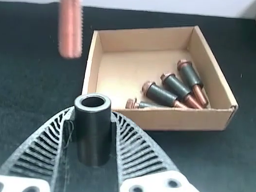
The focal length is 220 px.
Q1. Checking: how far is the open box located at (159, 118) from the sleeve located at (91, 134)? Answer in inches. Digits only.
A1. 6.0

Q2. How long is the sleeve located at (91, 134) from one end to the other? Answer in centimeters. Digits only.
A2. 4.0

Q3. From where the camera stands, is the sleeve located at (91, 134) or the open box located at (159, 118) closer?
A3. sleeve

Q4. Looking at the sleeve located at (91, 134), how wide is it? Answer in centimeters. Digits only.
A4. 2.0

